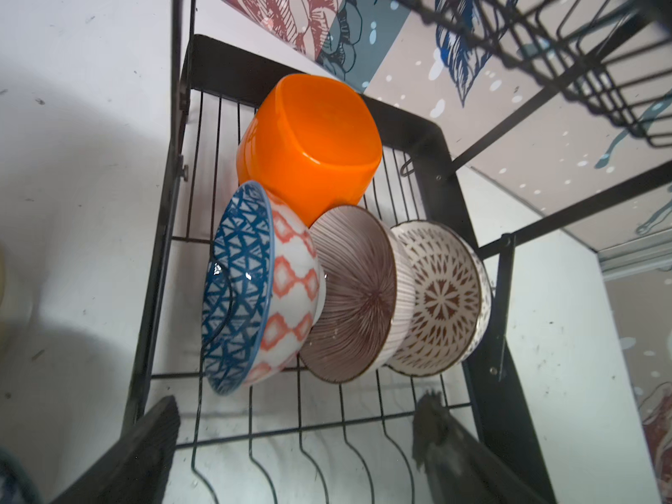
**Estimate the gripper-frame move that brings the fingertips to the dish rack at (x=282, y=421). (in cm) Leave out the unit. Count left and up and forward as positive.**
[+1.0, -11.7, +7.4]

**Can you confirm the jaws are lined up with the orange bowl at (x=310, y=149) to within 2.6 centimeters? Write 1 for yes and 0 for no.**
0

**Does the TCP fall short of the orange bowl at (x=310, y=149) after 7.8 centimeters along its heading? Write 1 for yes and 0 for no.**
1

